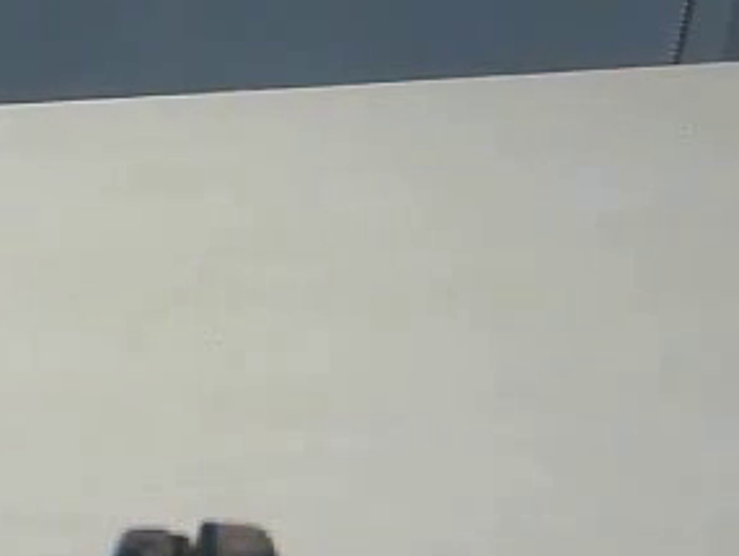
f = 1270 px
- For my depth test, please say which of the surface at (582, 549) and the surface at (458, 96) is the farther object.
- the surface at (458, 96)
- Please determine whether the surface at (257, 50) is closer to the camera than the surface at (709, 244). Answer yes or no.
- no
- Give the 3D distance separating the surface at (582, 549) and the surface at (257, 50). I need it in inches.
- 25.6in
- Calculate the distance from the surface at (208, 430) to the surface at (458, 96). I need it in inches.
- 11.9in
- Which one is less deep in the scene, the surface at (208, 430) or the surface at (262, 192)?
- the surface at (208, 430)
